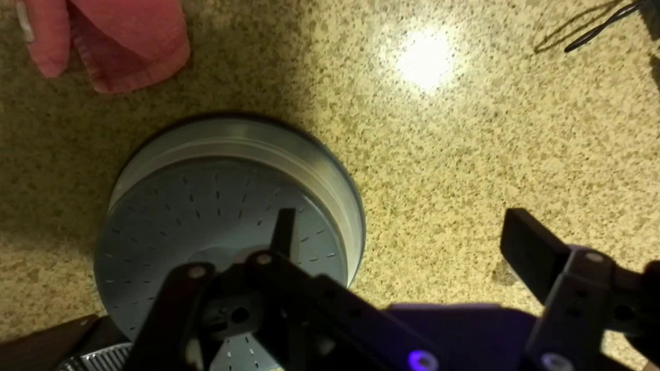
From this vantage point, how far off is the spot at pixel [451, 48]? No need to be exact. 353 mm
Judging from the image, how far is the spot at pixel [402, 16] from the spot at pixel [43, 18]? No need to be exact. 288 mm
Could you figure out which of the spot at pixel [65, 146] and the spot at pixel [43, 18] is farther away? the spot at pixel [65, 146]
